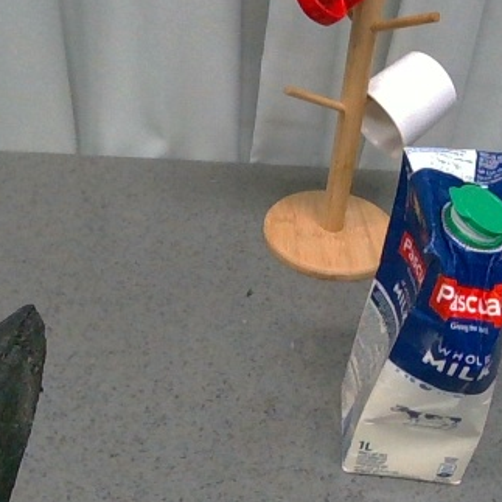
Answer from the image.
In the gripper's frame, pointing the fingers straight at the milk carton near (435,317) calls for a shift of 8.3 cm right and 12.1 cm down.
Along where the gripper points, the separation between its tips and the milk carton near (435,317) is 15.1 cm.
